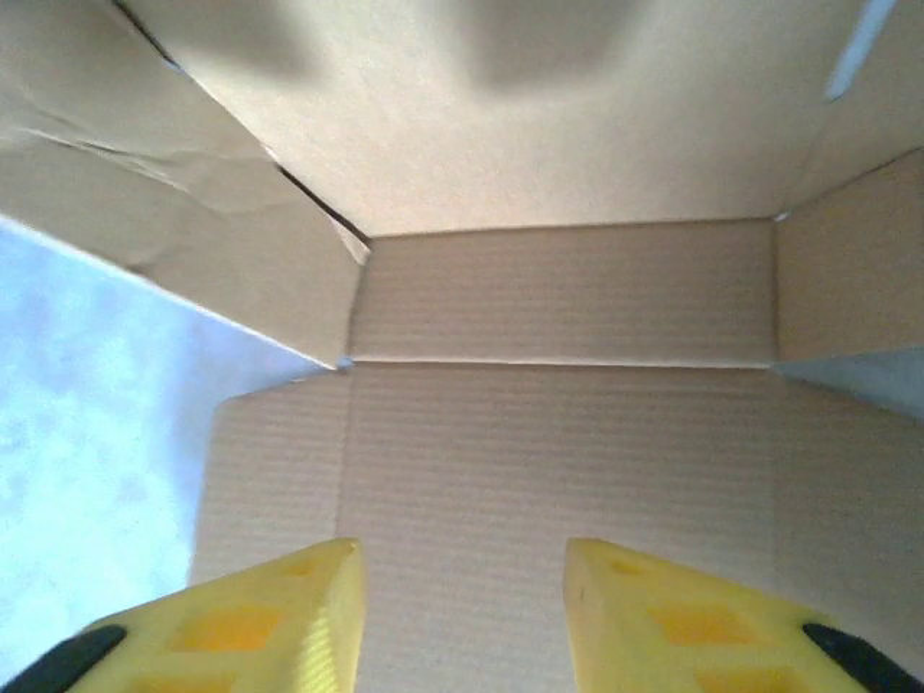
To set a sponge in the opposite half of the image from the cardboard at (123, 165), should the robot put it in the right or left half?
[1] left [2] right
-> 2
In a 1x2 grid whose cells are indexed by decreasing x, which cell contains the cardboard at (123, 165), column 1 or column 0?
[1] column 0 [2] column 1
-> 2
